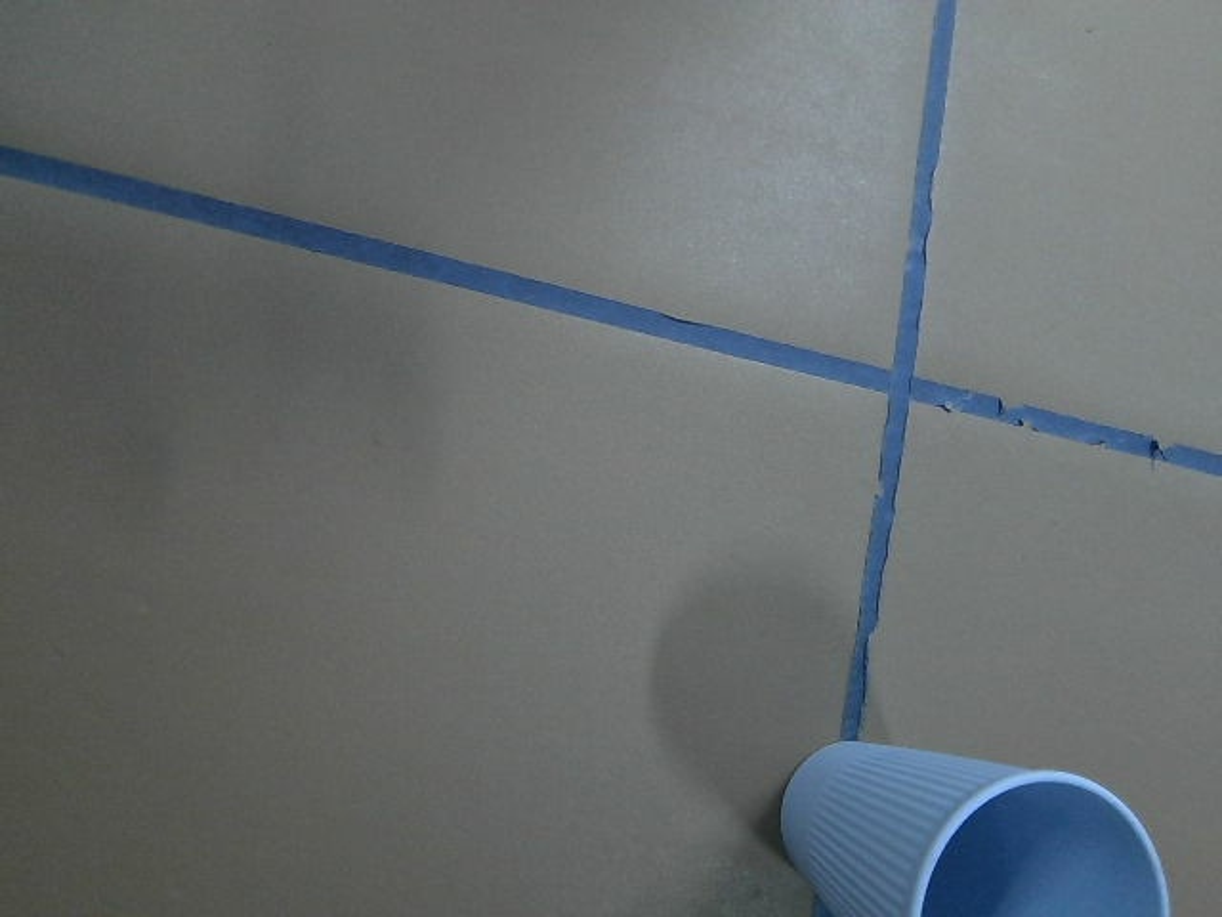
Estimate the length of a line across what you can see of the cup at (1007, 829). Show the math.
Real span ≈ 12.0 cm
Edge pixels: (783, 829), (1144, 829)
Span in the image = 1144 − 783 = 361 px
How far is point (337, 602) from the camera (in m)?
0.307
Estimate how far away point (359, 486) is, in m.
0.312
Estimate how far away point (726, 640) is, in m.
0.340
